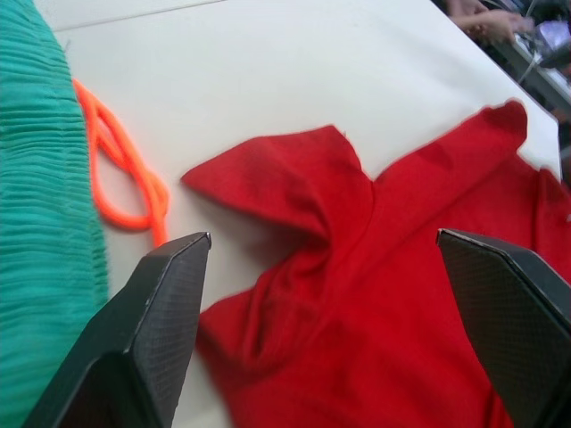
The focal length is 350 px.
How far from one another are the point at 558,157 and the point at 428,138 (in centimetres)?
27.9

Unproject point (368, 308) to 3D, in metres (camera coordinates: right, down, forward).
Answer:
(0.040, 0.045, 0.168)

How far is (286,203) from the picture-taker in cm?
15.7

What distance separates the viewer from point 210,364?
125 millimetres

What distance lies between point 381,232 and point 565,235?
22.8 cm

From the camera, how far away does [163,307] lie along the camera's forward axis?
2.59 inches

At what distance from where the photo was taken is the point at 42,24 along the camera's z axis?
14.6 cm

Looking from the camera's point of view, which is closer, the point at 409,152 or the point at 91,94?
the point at 91,94

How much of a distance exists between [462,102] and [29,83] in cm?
38.5

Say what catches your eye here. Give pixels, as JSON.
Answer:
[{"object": "orange cord", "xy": [120, 174]}]

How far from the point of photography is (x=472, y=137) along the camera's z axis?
0.311m

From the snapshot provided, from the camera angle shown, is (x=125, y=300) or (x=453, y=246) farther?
(x=453, y=246)

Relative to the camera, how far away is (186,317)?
0.077 meters

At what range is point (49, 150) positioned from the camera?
12.1cm

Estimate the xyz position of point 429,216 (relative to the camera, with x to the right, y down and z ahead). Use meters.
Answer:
(0.093, 0.002, 0.226)

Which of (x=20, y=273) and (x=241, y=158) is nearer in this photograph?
(x=20, y=273)

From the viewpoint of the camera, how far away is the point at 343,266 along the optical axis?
0.155 meters
